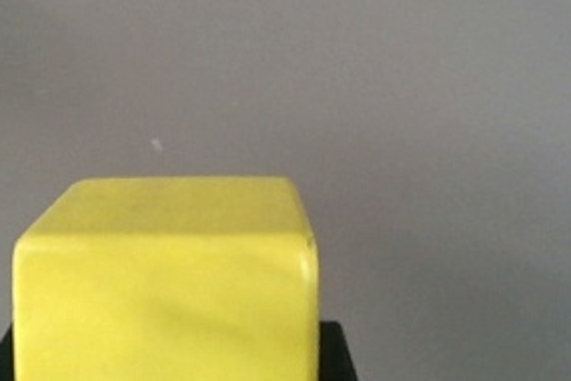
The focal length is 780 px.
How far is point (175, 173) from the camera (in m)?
0.38
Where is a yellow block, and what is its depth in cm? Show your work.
Location: (163, 289)
Opposite edges: (15, 350), (315, 350)
Size in the image = 315 − 15 = 300 px
Physical size ≈ 5.1 cm
Distance from the camera = focal length × physical size / size in the image = 780 × 5.1 / 300 = 13.3 cm
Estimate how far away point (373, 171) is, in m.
0.37
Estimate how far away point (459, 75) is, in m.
0.35
